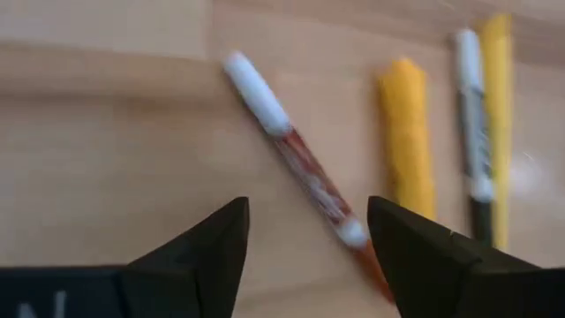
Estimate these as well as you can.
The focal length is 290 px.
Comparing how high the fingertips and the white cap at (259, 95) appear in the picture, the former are lower.
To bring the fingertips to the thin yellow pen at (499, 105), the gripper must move 10.8 cm right, 3.1 cm up and 6.1 cm forward.
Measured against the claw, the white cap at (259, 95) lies left.
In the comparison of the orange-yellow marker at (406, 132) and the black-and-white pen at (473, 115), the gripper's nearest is the orange-yellow marker.
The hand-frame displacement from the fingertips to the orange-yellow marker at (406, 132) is 4.4 cm right, 2.4 cm up and 2.7 cm forward.
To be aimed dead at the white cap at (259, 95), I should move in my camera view up.
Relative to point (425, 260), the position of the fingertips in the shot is higher.
